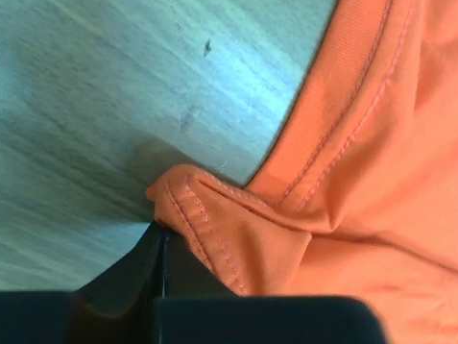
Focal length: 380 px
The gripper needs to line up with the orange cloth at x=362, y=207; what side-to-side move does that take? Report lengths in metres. Approximately 0.092 m to the right.
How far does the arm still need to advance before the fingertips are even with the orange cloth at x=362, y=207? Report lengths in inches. Estimated 0.8 in.
